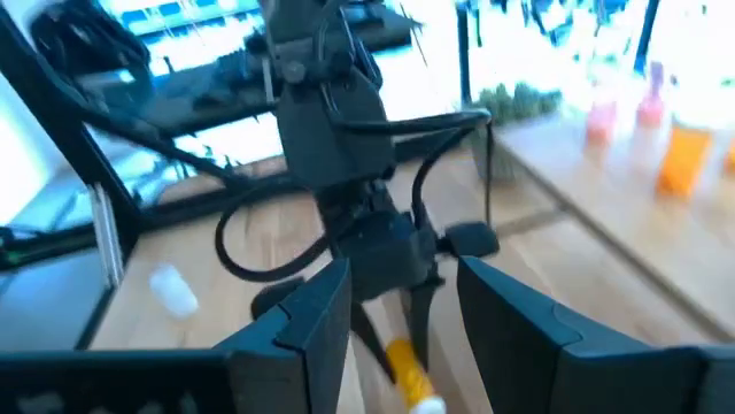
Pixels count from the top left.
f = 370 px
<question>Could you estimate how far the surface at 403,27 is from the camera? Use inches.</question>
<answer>Approx. 36.7 in</answer>
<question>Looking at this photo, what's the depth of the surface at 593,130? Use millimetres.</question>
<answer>Approx. 357 mm</answer>
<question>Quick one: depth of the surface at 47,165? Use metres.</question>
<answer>Approx. 3.092 m</answer>
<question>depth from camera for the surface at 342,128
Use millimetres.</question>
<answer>Approx. 215 mm</answer>
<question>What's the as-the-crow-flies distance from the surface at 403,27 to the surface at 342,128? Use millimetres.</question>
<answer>Approx. 831 mm</answer>
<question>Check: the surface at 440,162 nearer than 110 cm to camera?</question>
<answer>Yes</answer>
